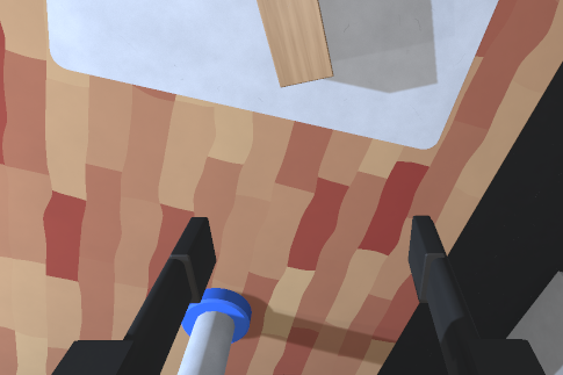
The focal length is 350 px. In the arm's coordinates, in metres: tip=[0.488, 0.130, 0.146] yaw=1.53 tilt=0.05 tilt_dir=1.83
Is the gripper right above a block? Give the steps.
Block: at (295, 31)
Going straight down, the gripper lands at: (312, 88)
Offset right in the image ≈ -0.011 m
Offset up in the image ≈ 0.064 m
Image right, in the arm's axes = (cos(yaw), sin(yaw)) = (cos(1.53), sin(1.53)) = (0.041, 0.999)
Image up, in the arm's axes = (-sin(yaw), cos(yaw)) = (-0.999, 0.041)
Move = offset right × image right + offset up × image up = -0.011 × (0.041, 0.999) + 0.064 × (-0.999, 0.041) = (-0.064, -0.008) m
Target = tip + move = (0.488, 0.130) + (-0.064, -0.008) = (0.424, 0.122) m
Distance to move = √((-0.064)² + (-0.008)²) = 0.064 m
Lined up (within 0.02 m)? 0.064 ≥ 0.02, so no
